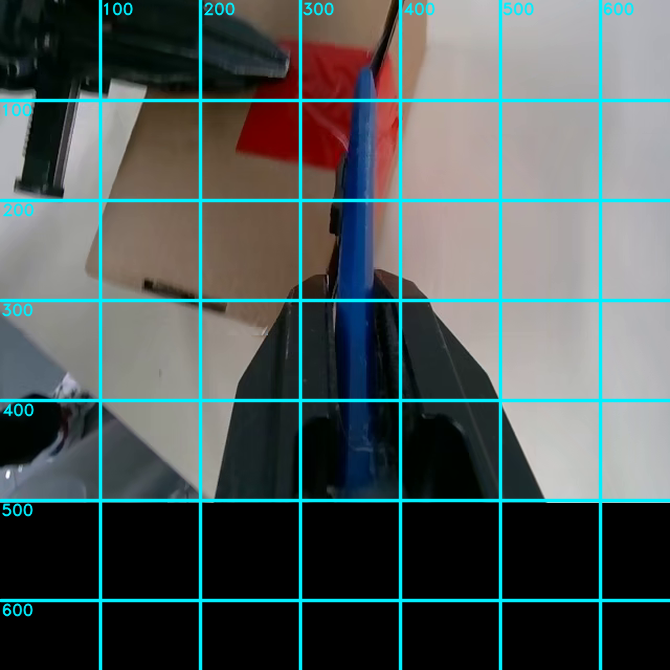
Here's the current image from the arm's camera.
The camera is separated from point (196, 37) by 124 millimetres.
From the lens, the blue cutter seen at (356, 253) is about 83 millimetres away.
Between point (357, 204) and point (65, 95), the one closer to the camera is point (357, 204).
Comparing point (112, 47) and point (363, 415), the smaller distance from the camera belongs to point (363, 415).
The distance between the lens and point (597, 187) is 168 millimetres.
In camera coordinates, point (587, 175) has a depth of 170 millimetres.
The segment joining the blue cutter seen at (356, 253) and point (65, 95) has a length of 126 millimetres.
